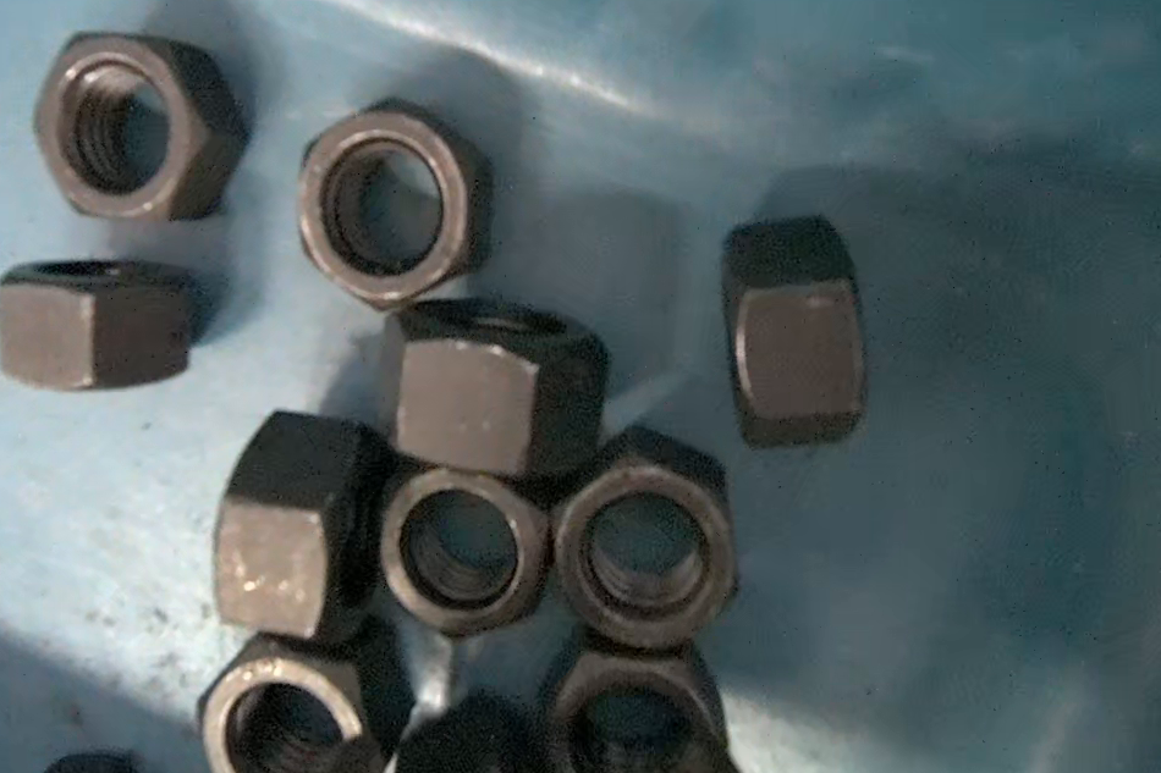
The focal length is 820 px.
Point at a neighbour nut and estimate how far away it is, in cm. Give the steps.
Position in the image: (138, 116)
Edges: (34, 124), (243, 128)
Span in pixels = √((243 − 34)² + (128 − 124)²) = 209 px
True span ≈ 2.4 cm
Distance = focal length × true span / span in pixels = 820 × 2.4 / 209 = 9.4 cm
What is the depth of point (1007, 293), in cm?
9.3
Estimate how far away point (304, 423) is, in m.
0.097
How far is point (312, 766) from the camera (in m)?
0.110
